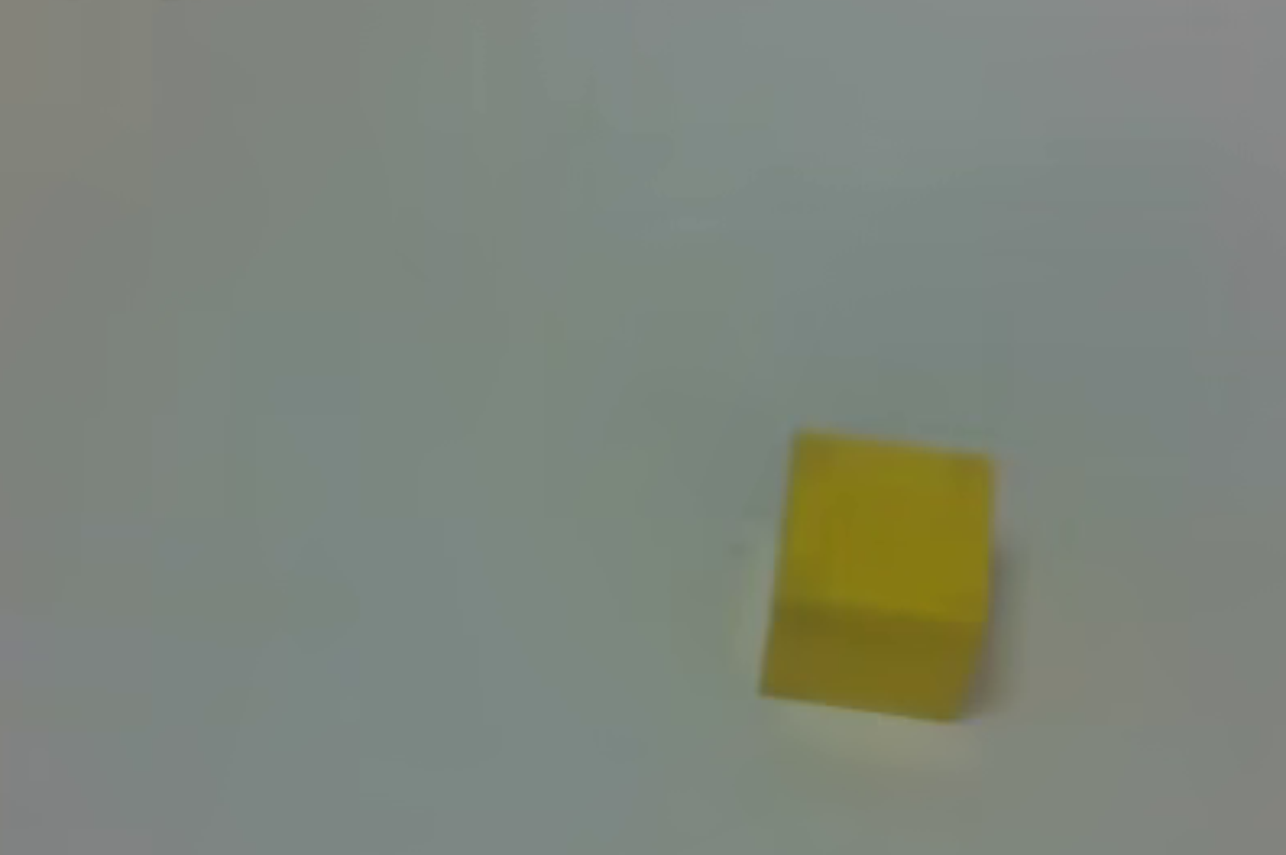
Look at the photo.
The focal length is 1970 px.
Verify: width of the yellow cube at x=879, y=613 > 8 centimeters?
no
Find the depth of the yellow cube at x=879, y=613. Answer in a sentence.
From the viewpoint of this photo, the yellow cube at x=879, y=613 is 37.7 centimeters away.
